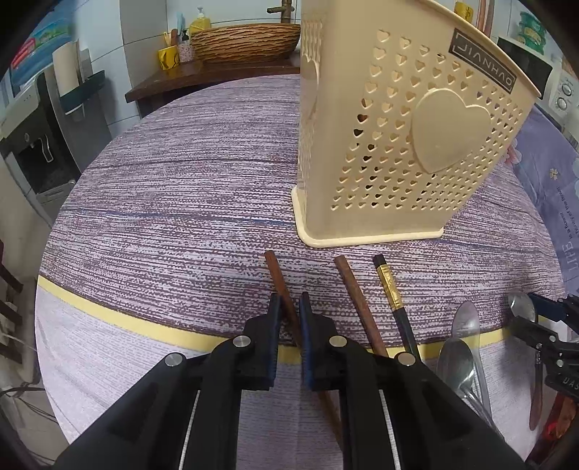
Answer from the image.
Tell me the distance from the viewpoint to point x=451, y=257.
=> 6.0 inches.
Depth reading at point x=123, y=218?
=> 6.2 inches.
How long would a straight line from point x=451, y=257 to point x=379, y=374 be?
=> 5.7 inches.
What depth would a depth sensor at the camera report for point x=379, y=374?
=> 2.5 inches.
